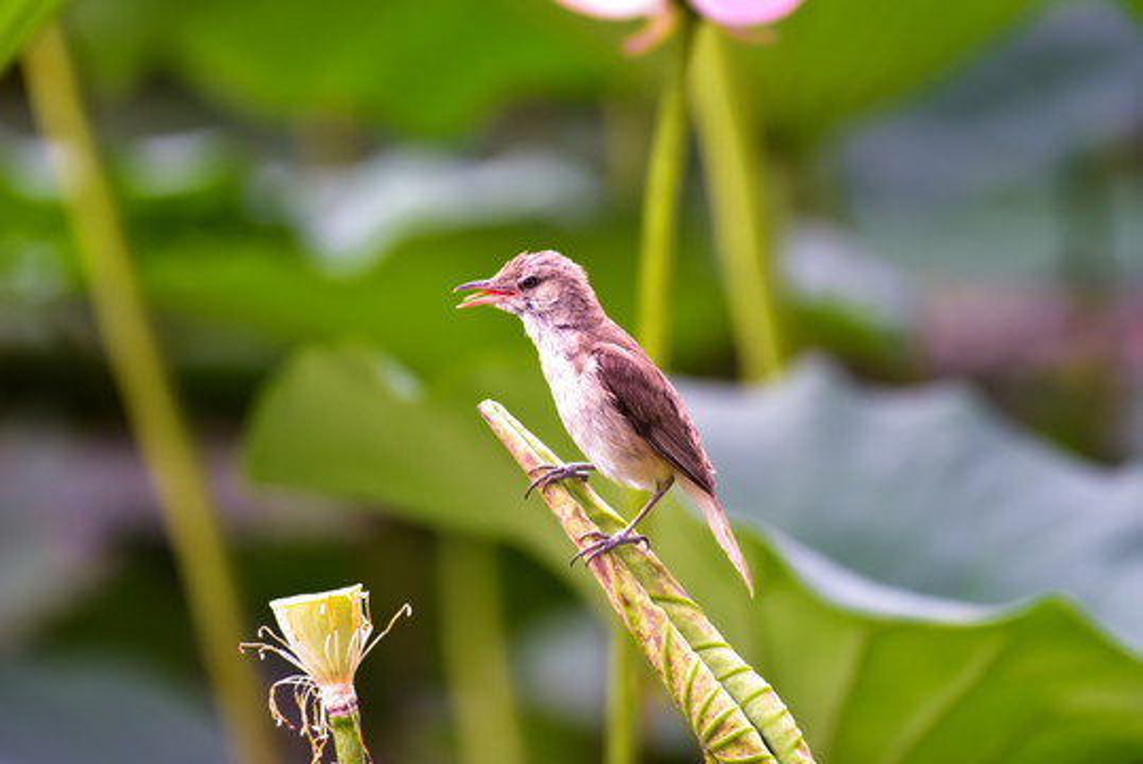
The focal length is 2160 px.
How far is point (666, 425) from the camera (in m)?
0.871
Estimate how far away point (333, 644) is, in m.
0.772
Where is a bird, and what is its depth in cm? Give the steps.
Location: (607, 395)
Endpoints: (514, 259), (751, 595)
Size in the image = sqrt((751 - 514)^2 + (595 - 259)^2) = 411 px
Physical size ≈ 16.5 cm
Distance from the camera = focal length * physical size / size in the image = 2160 * 16.5 / 411 = 86.7 cm
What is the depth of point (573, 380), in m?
0.857
